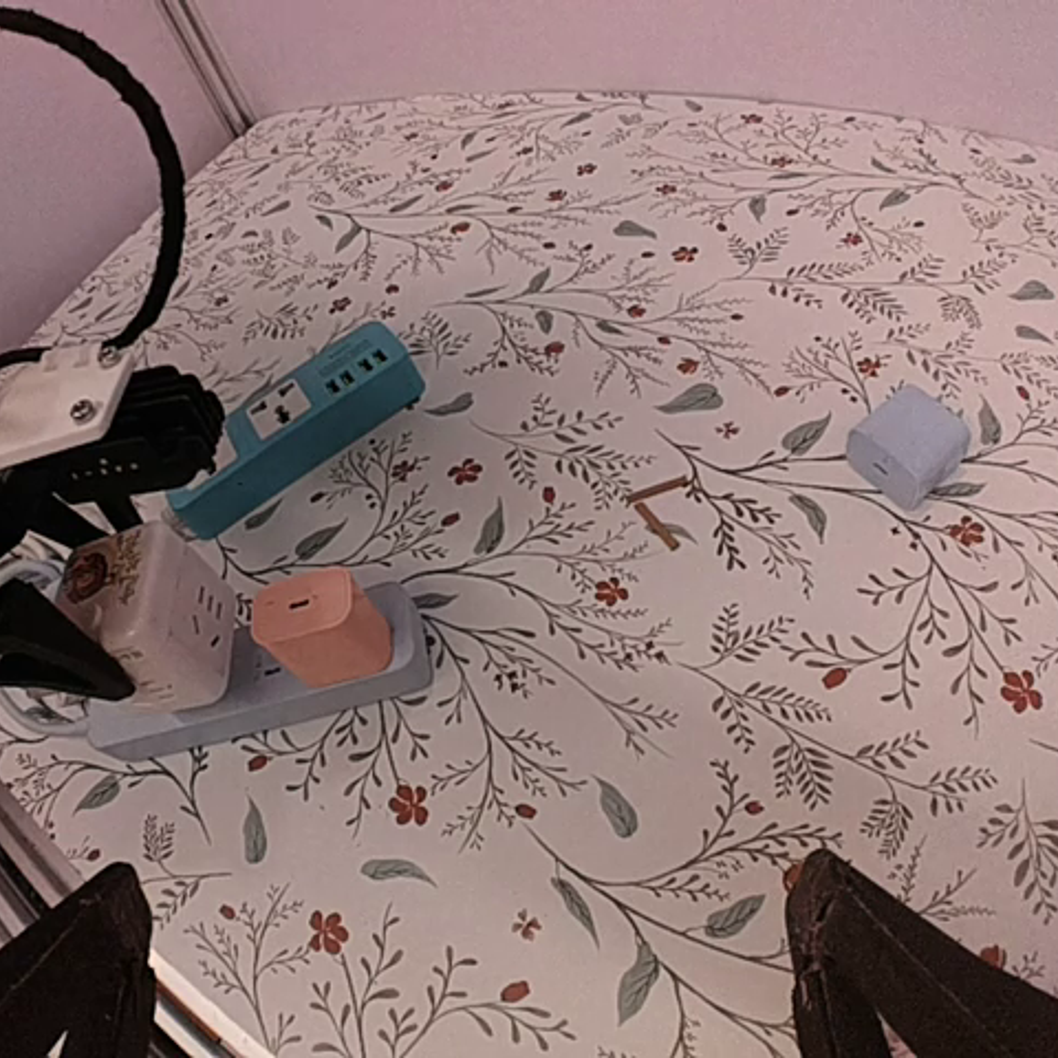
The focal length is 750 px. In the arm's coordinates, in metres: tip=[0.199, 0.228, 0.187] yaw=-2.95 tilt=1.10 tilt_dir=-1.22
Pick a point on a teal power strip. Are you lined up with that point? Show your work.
Teal power strip: pixel (292, 424)
Where the gripper would land if it went straight down: (625, 963)
Offset right in the picture ≈ -0.141 m
Offset up in the picture ≈ 0.270 m
Picture right, in the arm's axes = (cos(yaw), sin(yaw)) = (cos(-2.95), sin(-2.95)) = (-0.982, -0.190)
Picture up, in the arm's axes = (-sin(yaw), cos(yaw)) = (0.190, -0.982)
Move = offset right × picture right + offset up × picture up = -0.141 × (-0.982, -0.190) + 0.270 × (0.190, -0.982) = (0.190, -0.238) m
New position = tip + move = (0.199, 0.228) + (0.190, -0.238) = (0.389, -0.010) m
Length of the move = √(0.190² + (-0.238)²) = 0.305 m
Lined up (within 0.02 m)? 0.305 ≥ 0.02, so no
